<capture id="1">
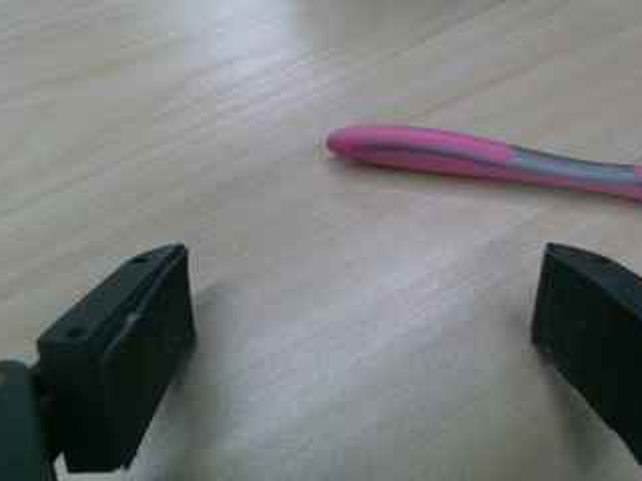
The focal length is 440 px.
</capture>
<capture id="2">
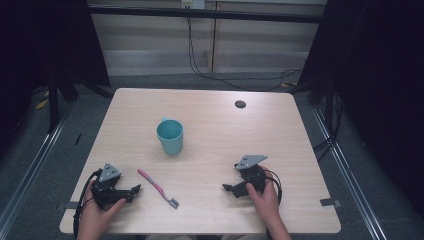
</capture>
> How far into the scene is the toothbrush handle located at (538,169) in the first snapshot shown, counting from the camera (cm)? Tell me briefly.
It's 11.5 cm away.
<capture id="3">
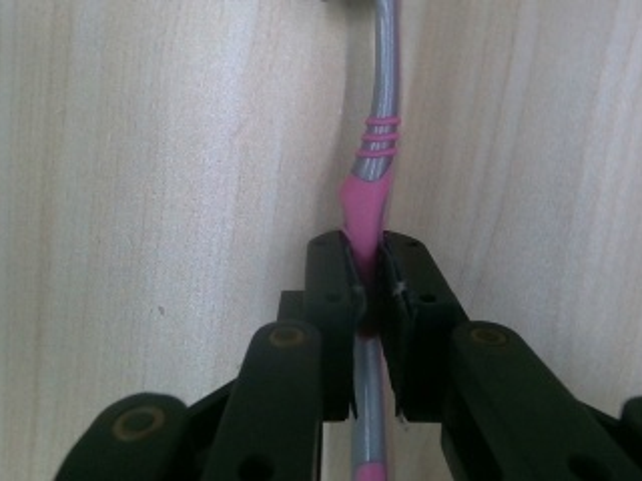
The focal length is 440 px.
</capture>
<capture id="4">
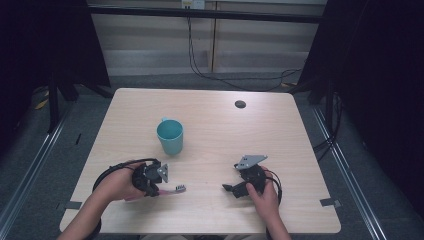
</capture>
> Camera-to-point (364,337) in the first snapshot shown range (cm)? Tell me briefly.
Roughly 10.3 cm.
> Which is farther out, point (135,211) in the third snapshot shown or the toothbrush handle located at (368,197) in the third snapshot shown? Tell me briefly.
Point (135,211) in the third snapshot shown.
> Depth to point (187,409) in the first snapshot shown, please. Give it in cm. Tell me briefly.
Looks like 9.6 cm.
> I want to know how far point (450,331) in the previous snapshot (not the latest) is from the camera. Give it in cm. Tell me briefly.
7.6 cm, roughly.
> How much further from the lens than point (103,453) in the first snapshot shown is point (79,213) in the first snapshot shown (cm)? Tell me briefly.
Looks like 5.9 cm.
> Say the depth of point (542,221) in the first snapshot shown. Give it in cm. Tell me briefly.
The camera is 11.8 cm from point (542,221) in the first snapshot shown.
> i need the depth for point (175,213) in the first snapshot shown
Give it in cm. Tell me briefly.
Estimated at 12.0 cm.
